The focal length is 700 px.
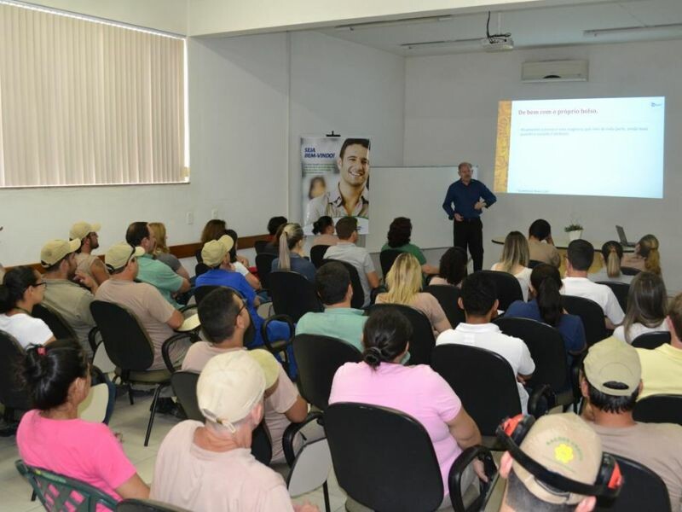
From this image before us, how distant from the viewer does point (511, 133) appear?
10.4 metres

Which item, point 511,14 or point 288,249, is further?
point 511,14

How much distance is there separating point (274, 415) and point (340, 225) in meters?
3.20

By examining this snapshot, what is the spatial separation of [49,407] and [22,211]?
4529 millimetres

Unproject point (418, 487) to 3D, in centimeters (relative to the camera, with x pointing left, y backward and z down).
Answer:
(-26, -232, 77)

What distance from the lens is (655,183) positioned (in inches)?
364

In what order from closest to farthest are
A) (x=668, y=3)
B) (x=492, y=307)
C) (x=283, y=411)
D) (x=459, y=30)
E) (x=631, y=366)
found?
(x=631, y=366)
(x=283, y=411)
(x=492, y=307)
(x=668, y=3)
(x=459, y=30)

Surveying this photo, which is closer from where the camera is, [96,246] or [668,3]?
[96,246]

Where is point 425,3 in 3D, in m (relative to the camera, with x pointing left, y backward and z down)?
(-0.78, -6.38, -2.31)

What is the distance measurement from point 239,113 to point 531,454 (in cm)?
771

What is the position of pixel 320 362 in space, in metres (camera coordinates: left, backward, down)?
(0.10, -3.20, 0.49)

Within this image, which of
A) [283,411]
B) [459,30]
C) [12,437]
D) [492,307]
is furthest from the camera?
[459,30]

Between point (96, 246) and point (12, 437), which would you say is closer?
point (12, 437)

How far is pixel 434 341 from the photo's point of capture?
3963 millimetres

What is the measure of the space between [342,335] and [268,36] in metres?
6.35

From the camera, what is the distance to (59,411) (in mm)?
2229

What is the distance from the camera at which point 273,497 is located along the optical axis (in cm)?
170

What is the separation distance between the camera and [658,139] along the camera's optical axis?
914 cm

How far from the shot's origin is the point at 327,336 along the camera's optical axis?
3.07m

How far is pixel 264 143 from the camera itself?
351 inches

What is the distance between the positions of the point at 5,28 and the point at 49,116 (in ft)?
2.70

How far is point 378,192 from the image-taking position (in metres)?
10.5

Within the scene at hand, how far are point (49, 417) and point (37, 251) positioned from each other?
4563 millimetres
